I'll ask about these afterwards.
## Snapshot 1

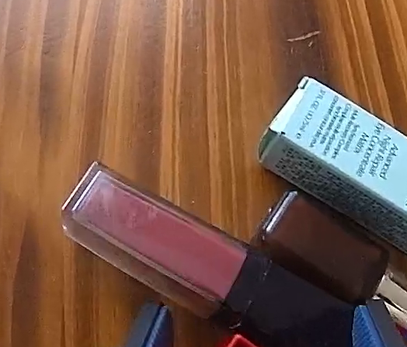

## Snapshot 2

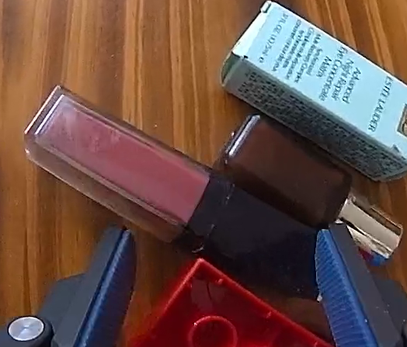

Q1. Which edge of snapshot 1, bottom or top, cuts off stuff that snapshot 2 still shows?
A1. Bottom

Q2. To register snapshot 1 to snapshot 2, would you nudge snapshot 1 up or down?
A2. Up

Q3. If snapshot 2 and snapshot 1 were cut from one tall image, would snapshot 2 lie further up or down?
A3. Down

